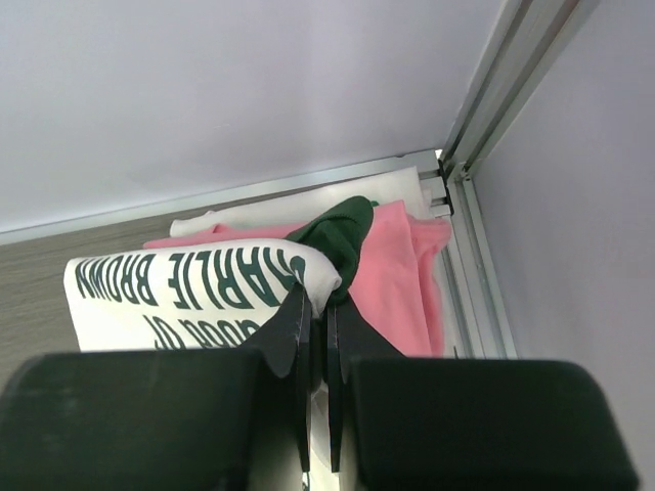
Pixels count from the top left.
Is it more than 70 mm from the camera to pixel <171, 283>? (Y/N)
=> Y
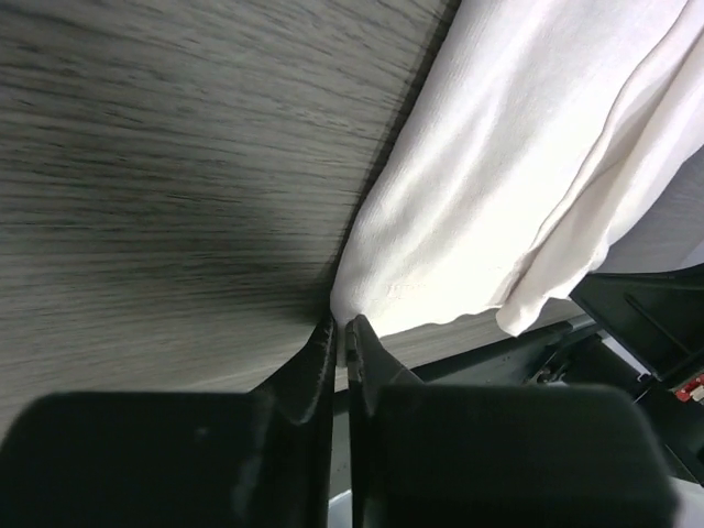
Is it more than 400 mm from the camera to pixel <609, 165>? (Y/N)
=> N
